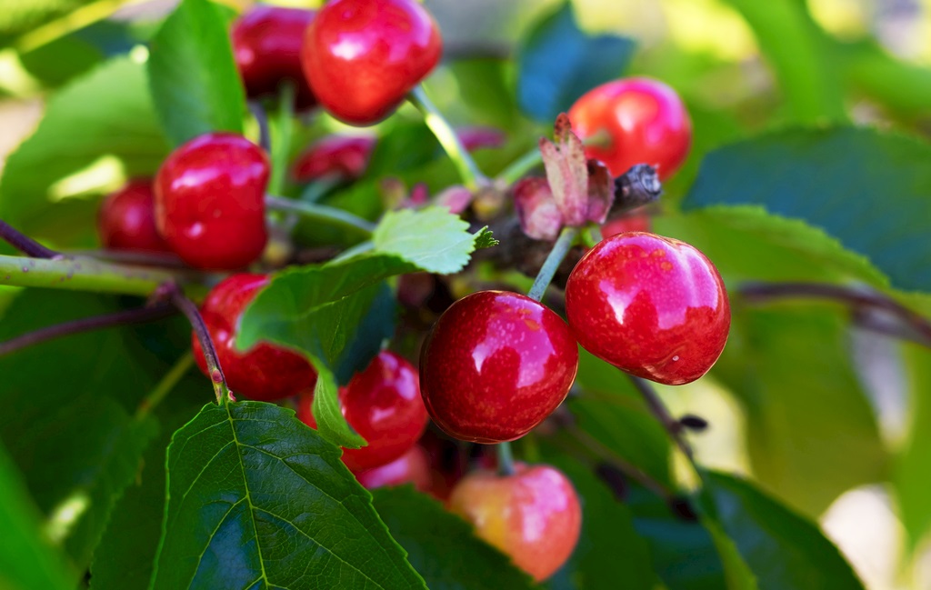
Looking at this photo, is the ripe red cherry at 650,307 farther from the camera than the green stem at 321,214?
no

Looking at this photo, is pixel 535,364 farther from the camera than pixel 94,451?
no

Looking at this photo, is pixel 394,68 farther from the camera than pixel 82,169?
no

